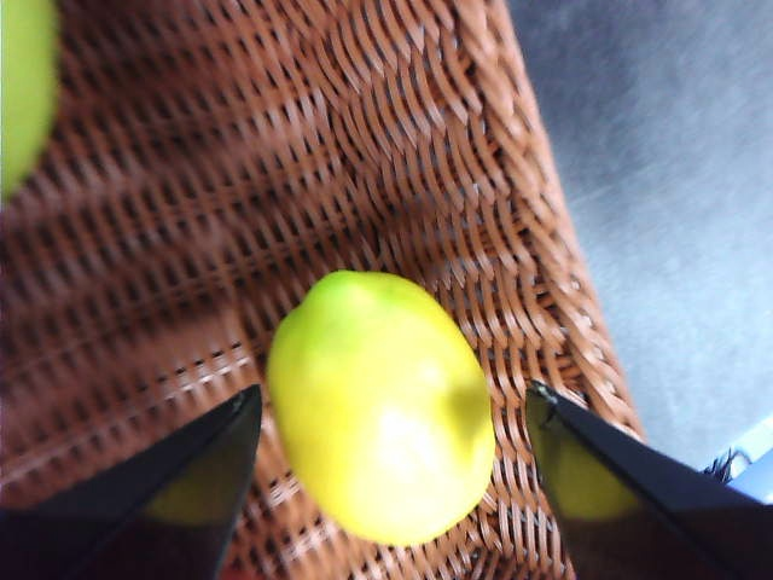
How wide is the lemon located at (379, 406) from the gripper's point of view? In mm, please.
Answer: About 54 mm across.
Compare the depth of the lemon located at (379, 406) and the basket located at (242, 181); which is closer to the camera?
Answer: Looks like the lemon.
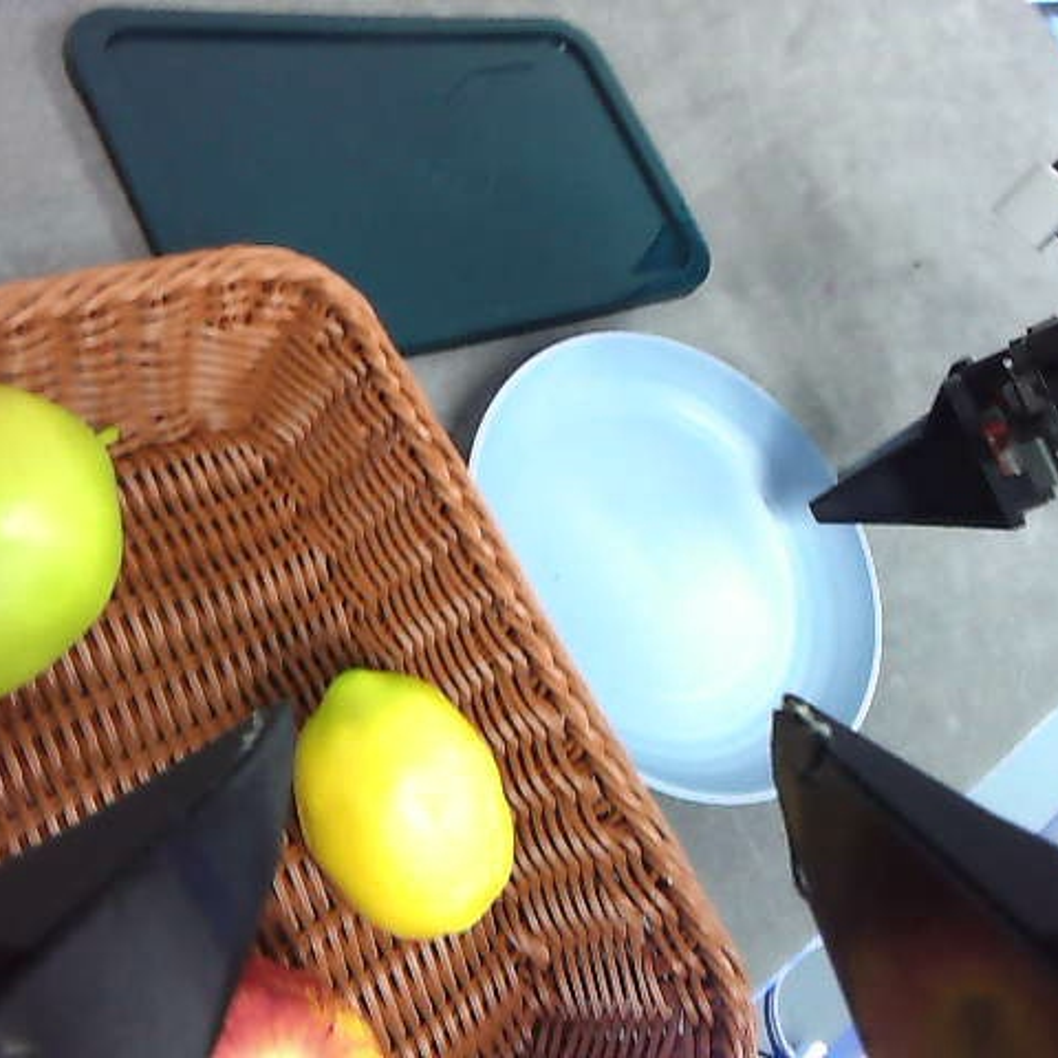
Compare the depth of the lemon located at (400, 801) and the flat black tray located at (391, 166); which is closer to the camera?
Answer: Looks like the lemon.
